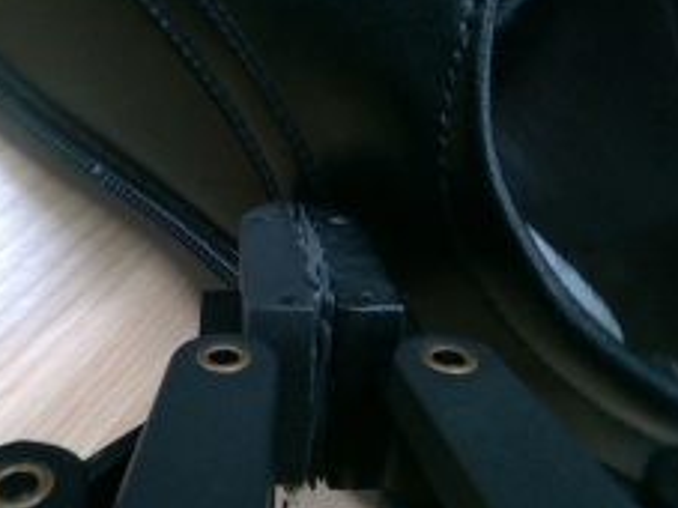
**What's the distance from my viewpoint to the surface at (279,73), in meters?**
0.113 meters

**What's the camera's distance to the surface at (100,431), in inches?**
5.1 inches

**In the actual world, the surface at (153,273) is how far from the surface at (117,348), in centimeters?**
1.9 centimeters

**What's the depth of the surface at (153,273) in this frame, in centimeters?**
14.5 centimeters

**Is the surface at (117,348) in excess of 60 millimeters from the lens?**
yes

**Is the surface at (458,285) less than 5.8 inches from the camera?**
yes

